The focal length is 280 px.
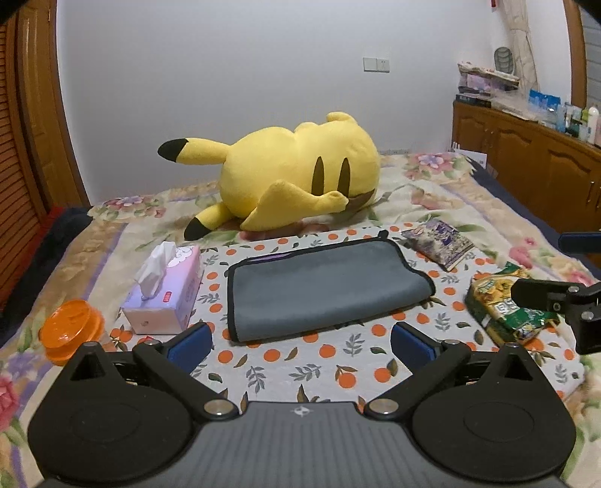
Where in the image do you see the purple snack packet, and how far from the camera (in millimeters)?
(439,243), 478 millimeters

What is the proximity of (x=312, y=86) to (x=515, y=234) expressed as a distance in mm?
1368

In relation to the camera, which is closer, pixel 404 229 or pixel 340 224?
pixel 404 229

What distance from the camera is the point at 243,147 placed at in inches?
23.04

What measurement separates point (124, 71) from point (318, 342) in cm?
181.2

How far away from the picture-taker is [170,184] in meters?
1.603

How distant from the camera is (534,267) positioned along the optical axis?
1.536 ft

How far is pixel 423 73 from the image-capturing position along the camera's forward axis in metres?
1.415

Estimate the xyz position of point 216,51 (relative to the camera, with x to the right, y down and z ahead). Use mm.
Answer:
(-491, -1180, 1201)

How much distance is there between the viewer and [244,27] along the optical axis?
1.146 meters

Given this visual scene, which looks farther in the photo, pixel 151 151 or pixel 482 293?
pixel 151 151

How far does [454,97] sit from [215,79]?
62.51 inches

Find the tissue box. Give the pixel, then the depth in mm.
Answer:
(165, 290), 366 mm

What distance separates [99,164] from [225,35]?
114.1 cm

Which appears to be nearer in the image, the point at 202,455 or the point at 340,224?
the point at 202,455

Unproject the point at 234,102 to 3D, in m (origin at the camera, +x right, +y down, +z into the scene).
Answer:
(-0.396, -0.913, 1.402)

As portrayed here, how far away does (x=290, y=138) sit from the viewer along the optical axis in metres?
0.614

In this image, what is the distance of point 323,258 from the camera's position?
0.496 meters

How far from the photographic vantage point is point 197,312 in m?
0.414
